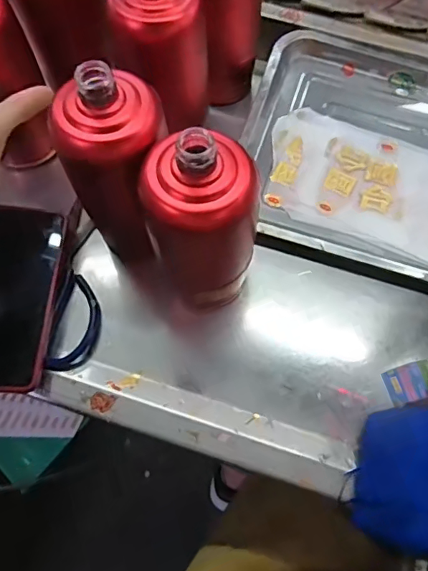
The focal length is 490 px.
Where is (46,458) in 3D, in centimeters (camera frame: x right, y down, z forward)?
(-21.3, 22.2, 65.5)

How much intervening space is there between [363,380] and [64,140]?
1.035 ft

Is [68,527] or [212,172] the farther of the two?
[68,527]

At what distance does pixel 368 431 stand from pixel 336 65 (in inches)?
15.71

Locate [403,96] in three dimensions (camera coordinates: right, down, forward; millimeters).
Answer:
(215, -213, 540)

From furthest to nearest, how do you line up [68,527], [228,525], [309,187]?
[68,527] → [228,525] → [309,187]

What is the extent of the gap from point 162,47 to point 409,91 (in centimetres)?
29.0

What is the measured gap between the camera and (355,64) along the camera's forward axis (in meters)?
0.550

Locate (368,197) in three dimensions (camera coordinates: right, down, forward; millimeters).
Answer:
(160, -90, 497)

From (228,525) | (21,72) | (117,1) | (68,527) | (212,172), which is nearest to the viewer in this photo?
(212,172)

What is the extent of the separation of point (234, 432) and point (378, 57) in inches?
17.31

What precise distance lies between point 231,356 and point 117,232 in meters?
0.148

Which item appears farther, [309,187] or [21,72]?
[309,187]

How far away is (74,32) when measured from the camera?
47.9 centimetres

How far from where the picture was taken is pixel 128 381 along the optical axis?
43.5 centimetres

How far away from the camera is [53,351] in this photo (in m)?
0.455

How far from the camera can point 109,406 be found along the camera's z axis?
427 mm

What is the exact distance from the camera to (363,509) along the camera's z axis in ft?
1.249

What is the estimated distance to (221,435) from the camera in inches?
16.35

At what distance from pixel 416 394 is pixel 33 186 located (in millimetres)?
456

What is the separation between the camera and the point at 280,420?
42.6 centimetres

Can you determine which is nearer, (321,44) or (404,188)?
(404,188)

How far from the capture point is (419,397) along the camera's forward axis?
1.401 feet
